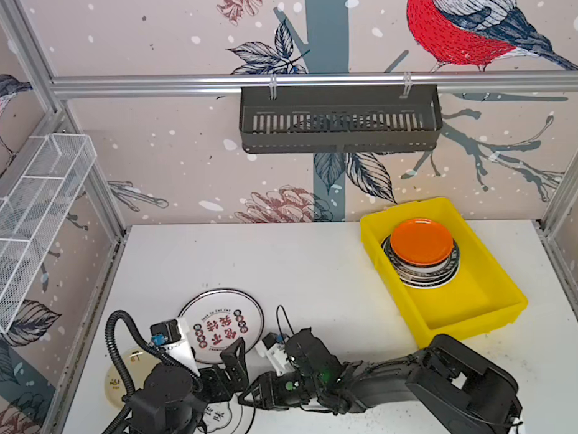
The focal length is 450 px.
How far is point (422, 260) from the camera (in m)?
1.103
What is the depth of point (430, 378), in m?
0.571
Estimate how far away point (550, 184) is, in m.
1.207
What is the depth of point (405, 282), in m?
1.095
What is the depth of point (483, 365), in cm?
58.9
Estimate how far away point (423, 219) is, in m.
1.171
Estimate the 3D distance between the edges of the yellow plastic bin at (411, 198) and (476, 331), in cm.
40.6
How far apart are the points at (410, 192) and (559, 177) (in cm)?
38.4
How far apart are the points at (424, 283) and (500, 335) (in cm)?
20.6
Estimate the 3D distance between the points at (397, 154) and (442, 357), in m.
0.655
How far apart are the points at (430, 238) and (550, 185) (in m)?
0.379
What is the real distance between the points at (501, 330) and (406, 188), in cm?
43.9
